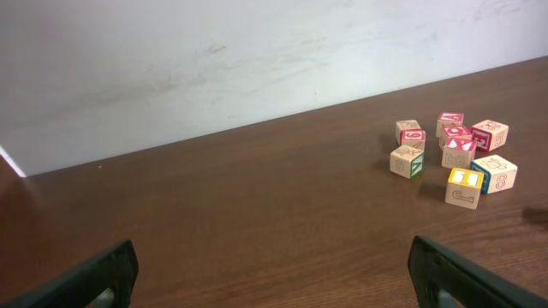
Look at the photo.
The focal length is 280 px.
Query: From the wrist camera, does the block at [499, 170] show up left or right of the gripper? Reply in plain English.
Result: To reach the block at [499, 170], the hand has to go right.
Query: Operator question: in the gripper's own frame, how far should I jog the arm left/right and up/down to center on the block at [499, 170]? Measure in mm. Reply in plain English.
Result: To line the gripper up with the block at [499, 170] in its own frame, it should move 253 millimeters to the right and 80 millimeters down.
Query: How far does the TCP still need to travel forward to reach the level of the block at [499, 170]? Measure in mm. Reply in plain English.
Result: To be level with the block at [499, 170], the gripper must still advance 200 millimeters.
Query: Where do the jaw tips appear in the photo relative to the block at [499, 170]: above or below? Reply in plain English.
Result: The jaw tips appear below the block at [499, 170] in the photo.
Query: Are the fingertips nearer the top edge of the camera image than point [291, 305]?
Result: Yes.
